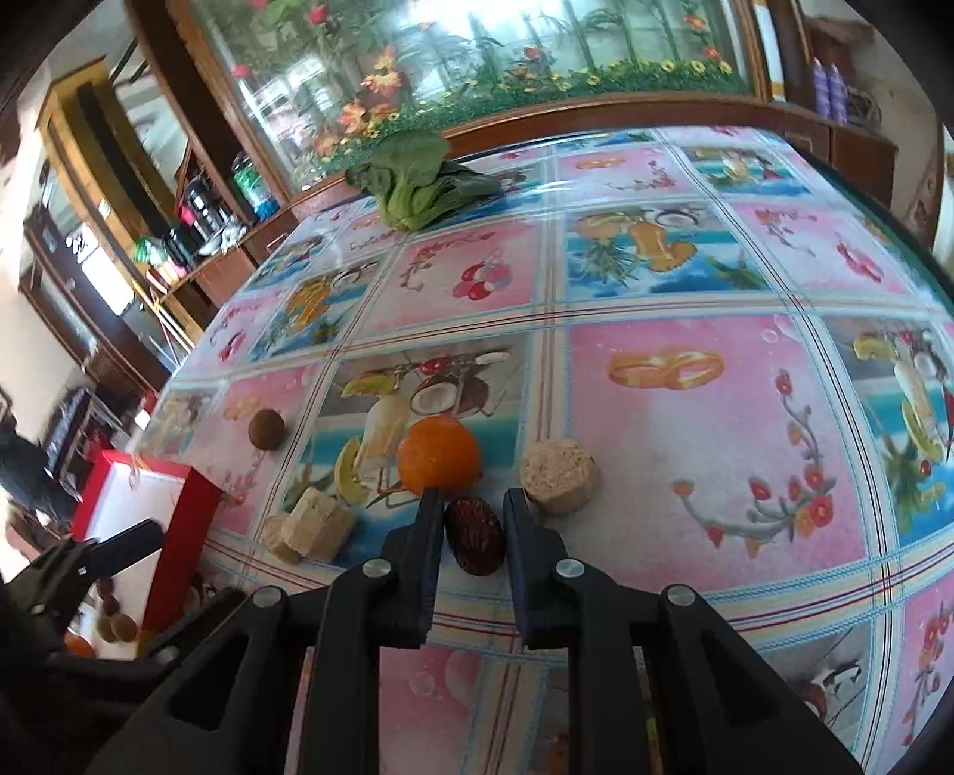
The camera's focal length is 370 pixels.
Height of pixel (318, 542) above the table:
1.5 cm
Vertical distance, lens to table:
12.5 cm
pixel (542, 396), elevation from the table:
0.0 cm
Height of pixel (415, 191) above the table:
3.7 cm
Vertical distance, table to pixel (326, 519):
1.7 cm
